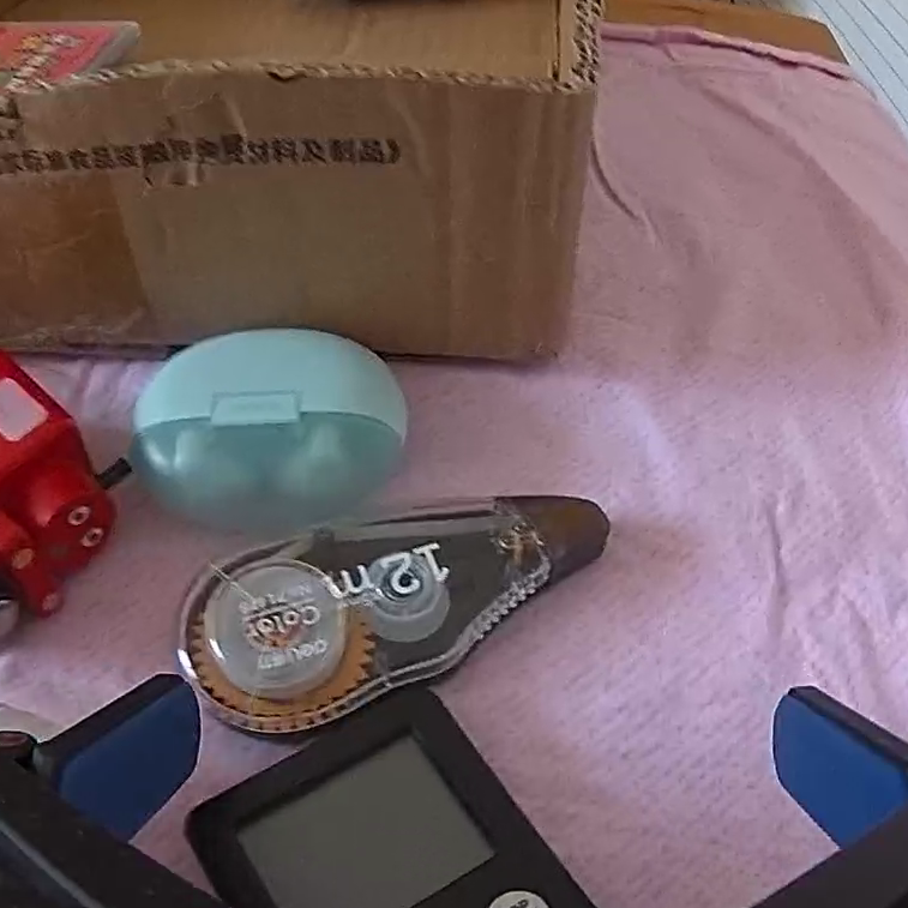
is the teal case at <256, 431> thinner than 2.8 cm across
no

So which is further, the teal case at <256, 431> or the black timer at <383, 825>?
the teal case

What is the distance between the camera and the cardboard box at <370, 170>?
16.5 cm

